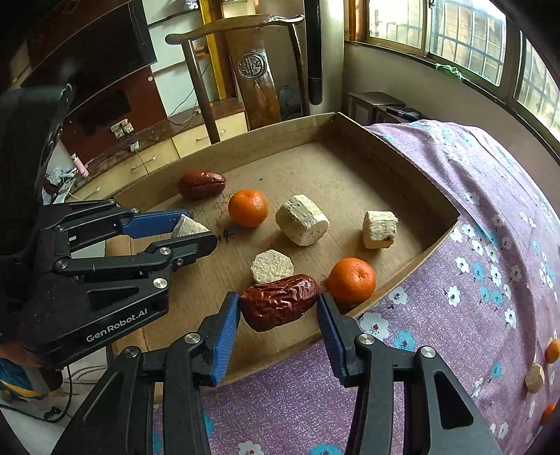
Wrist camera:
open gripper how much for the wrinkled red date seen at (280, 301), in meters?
0.023 meters.
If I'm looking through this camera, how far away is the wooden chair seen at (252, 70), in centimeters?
52.8 centimeters.
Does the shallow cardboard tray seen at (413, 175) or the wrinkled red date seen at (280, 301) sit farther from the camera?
The shallow cardboard tray.
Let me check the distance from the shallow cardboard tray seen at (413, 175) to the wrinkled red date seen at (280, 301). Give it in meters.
0.194 meters.
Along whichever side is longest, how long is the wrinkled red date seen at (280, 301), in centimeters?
4.3 centimeters.
